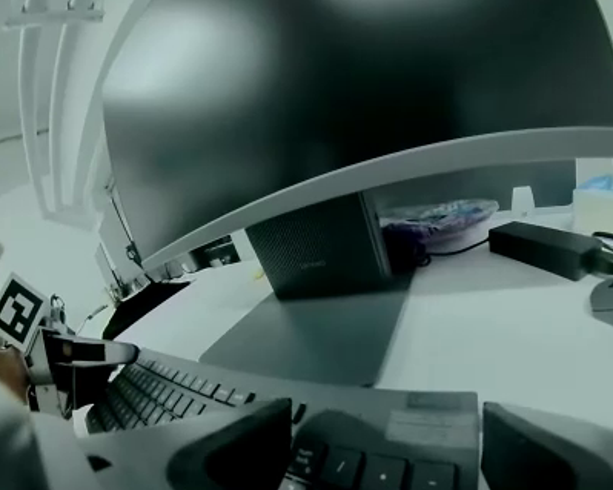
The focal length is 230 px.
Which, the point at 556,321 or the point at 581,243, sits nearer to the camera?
the point at 556,321

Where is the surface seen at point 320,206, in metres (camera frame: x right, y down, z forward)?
(0.013, -0.039, 0.239)

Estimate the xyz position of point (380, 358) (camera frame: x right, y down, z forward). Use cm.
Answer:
(4.9, 8.0, 14.4)

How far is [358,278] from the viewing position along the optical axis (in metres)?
0.247

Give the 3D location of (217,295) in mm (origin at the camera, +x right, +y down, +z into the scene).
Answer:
(-201, 106, 523)

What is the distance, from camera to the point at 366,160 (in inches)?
5.15

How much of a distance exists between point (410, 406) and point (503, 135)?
0.471 ft

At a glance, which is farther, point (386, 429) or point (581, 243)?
point (581, 243)

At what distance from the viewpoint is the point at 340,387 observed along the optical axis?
116 mm

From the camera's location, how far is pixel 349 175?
5.40 inches

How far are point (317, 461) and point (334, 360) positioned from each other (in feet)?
0.286

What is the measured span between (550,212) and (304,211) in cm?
43.2

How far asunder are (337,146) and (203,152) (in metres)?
0.125

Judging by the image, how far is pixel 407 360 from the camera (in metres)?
0.139

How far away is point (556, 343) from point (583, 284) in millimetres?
91

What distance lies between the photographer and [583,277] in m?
0.117

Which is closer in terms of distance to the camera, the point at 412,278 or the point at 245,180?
the point at 245,180

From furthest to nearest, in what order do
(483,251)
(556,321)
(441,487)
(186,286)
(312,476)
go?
1. (186,286)
2. (483,251)
3. (556,321)
4. (312,476)
5. (441,487)

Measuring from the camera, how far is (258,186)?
0.180 m

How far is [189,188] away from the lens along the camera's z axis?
0.227 m

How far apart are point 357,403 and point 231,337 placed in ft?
0.669

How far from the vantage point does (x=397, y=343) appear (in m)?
0.161

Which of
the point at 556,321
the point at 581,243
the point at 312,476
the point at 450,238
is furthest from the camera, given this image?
the point at 450,238
